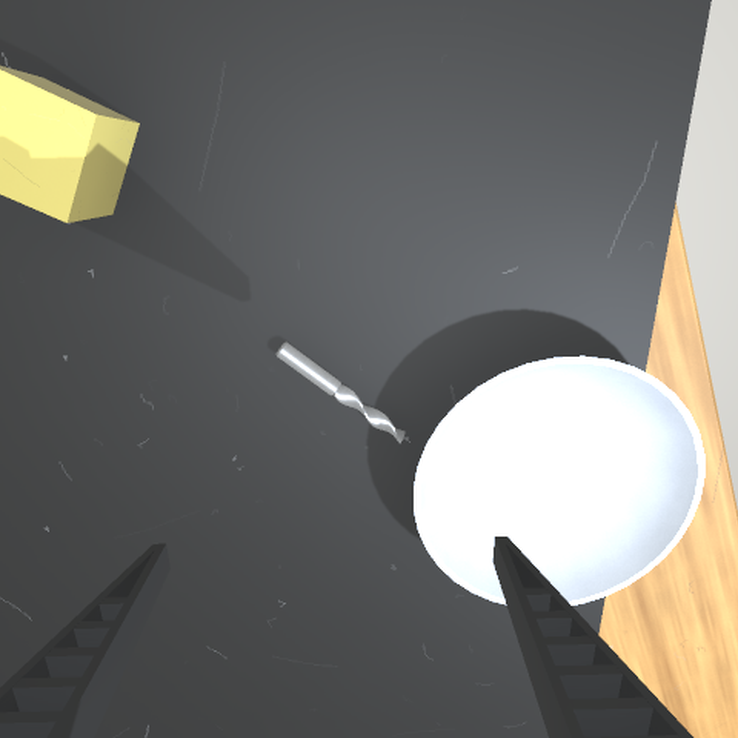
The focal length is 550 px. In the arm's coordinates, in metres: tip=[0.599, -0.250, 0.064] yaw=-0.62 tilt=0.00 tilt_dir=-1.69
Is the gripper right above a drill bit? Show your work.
Drill bit: at (335, 388)
Where the gripper would land: (342, 400)
Error right in the image ≈ -0.002 m
Error up in the image ≈ 0.007 m
Image right, in the arm's axes = (cos(yaw), sin(yaw)) = (cos(-0.62), sin(-0.62)) = (0.814, -0.581)
Image up, in the arm's axes = (-sin(yaw), cos(yaw)) = (0.581, 0.814)
Move = error right × image right + error up × image up = -0.002 × (0.814, -0.581) + 0.007 × (0.581, 0.814) = (0.002, 0.007) m
New position = tip + move = (0.599, -0.250) + (0.002, 0.007) = (0.601, -0.243) m
Length of the move = √(0.002² + 0.007²) = 0.007 m
Lined up (within 0.02 m)? 0.007 < 0.02, so yes
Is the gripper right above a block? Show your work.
Block: at (43, 145)
Where the gripper would land: (342, 400)
Error right in the image ≈ -0.093 m
Error up in the image ≈ 0.107 m
Image right, in the arm's axes = (cos(yaw), sin(yaw)) = (cos(-0.62), sin(-0.62)) = (0.814, -0.581)
Image up, in the arm's axes = (-sin(yaw), cos(yaw)) = (0.581, 0.814)
Move = error right × image right + error up × image up = -0.093 × (0.814, -0.581) + 0.107 × (0.581, 0.814) = (-0.014, 0.141) m
New position = tip + move = (0.599, -0.250) + (-0.014, 0.141) = (0.585, -0.109) m
Length of the move = √((-0.014)² + 0.141²) = 0.142 m
Lined up (within 0.02 m)? 0.142 ≥ 0.02, so no
